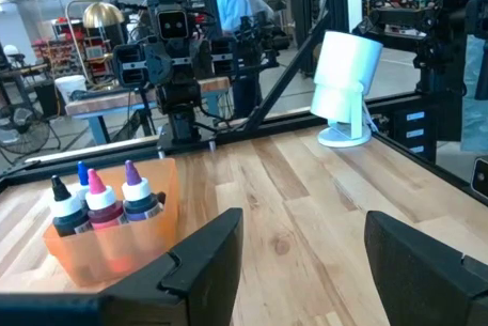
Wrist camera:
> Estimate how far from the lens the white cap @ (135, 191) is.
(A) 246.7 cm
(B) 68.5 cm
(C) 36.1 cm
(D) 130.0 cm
(C)
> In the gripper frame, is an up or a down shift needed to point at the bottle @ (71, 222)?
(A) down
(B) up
(A)
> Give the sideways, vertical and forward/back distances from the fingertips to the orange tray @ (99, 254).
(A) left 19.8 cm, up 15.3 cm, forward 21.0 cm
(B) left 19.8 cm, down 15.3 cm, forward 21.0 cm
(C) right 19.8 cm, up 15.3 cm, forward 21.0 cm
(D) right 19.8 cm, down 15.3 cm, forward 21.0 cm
(B)
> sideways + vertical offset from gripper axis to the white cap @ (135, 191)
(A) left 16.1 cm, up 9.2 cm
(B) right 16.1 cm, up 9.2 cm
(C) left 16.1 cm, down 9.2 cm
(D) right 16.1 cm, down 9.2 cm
(C)
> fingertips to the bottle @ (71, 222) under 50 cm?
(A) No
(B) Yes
(B)
